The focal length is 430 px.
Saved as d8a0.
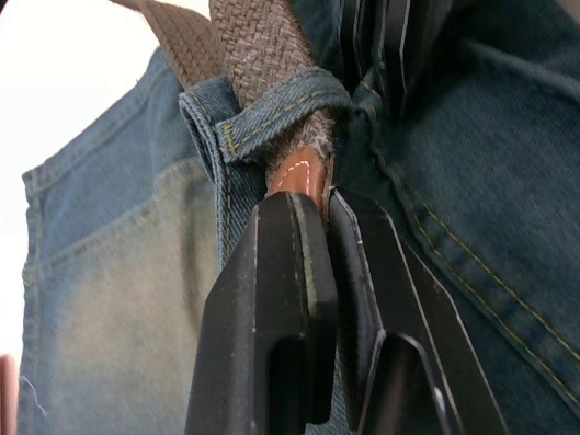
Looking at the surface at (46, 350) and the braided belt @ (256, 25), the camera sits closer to the braided belt @ (256, 25).
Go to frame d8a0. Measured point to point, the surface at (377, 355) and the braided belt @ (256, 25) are 4.0 inches apart.
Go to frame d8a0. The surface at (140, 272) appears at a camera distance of 8.7 inches.
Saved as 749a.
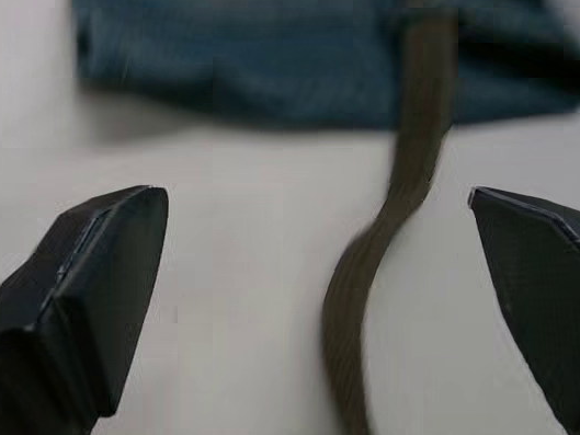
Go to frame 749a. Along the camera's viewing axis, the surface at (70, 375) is 2.4 inches out.
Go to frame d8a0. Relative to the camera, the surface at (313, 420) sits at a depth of 2.7 inches.
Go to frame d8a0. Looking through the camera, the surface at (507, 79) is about 5.3 inches away.
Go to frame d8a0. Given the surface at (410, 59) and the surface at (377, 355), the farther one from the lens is the surface at (410, 59).
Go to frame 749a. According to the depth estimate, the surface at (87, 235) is 2.6 inches from the camera.
